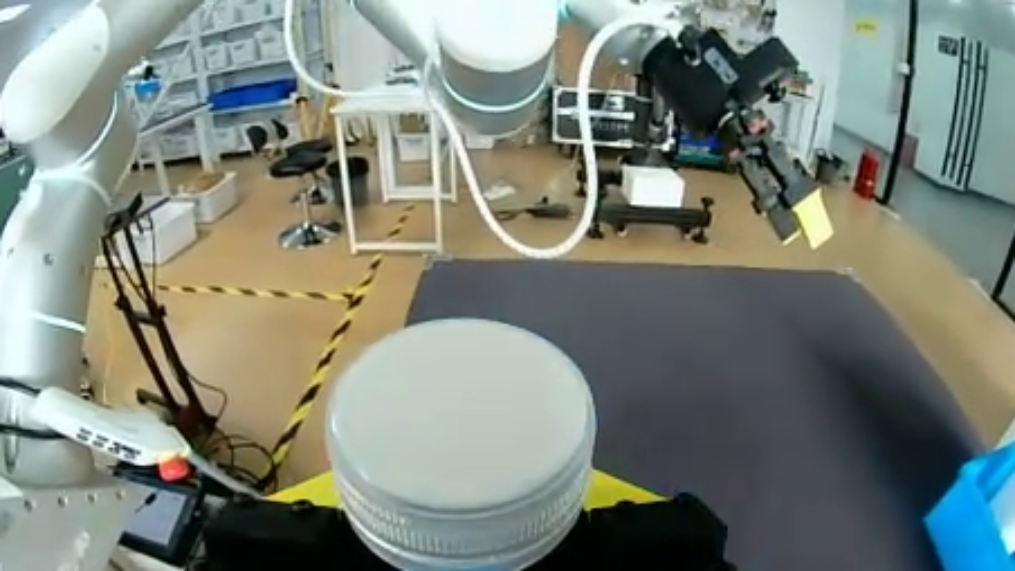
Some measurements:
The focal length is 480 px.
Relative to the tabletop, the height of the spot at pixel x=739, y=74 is 288 mm.
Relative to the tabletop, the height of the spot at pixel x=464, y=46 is 289 mm.
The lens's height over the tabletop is 305 mm.
